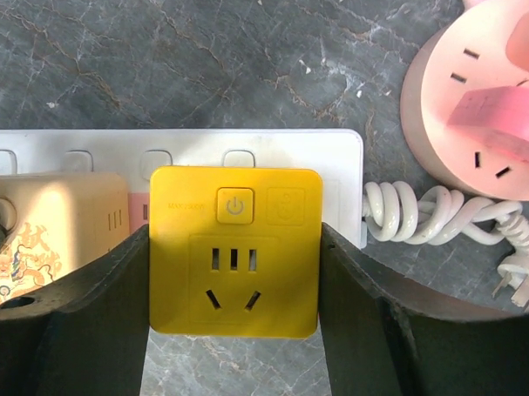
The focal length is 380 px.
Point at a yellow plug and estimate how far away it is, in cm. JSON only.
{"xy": [234, 217], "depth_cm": 12.7}
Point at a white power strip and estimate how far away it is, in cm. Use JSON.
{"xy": [125, 151], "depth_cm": 19.0}
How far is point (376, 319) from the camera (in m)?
0.08
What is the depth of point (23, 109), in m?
0.23
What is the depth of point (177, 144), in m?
0.19
